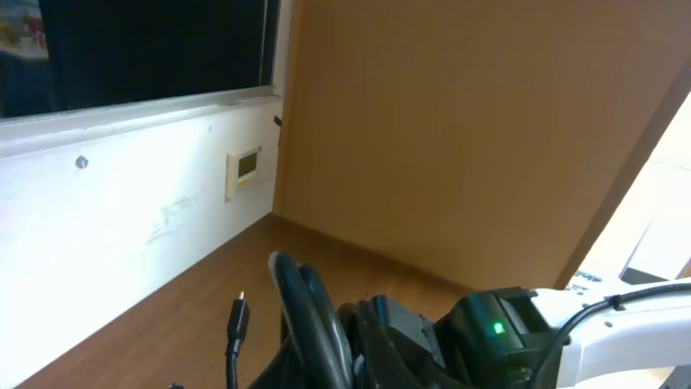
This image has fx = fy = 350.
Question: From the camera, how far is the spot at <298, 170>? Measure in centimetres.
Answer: About 108.5 centimetres

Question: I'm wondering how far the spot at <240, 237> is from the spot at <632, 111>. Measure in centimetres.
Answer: About 98.8 centimetres

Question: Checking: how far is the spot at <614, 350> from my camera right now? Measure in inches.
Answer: About 10.6 inches

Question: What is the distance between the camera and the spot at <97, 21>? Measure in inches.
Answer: About 21.3 inches

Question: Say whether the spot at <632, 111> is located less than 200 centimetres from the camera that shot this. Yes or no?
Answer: Yes

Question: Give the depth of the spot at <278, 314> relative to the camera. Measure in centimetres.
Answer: About 76.5 centimetres

